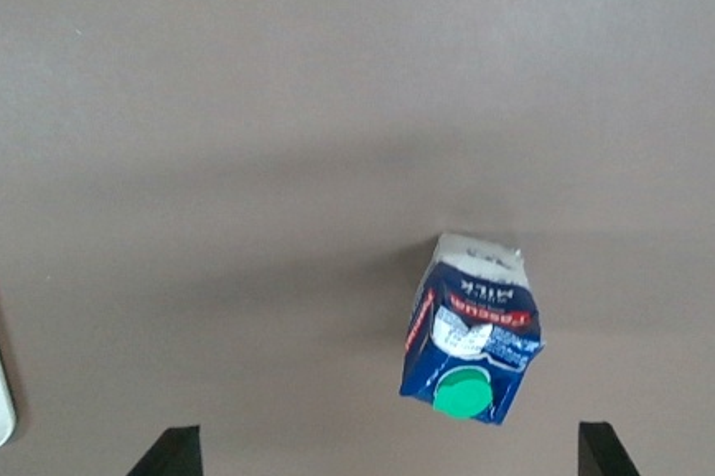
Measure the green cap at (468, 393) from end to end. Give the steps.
Actual size ~ 3.4 cm
Edge pixels: (435, 393), (491, 393)
Size in pixels = 491 - 435 = 56 px
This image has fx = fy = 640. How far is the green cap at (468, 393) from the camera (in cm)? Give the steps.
Distance = focal length * actual size / size in pixels = 640 * 3.4 / 56 = 38.9 cm
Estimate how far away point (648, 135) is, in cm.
52.8
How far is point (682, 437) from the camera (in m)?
0.588
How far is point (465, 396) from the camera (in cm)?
38.2
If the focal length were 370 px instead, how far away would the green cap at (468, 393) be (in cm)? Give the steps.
Distance = focal length * actual size / size in pixels = 370 * 3.4 / 56 = 22.5 cm
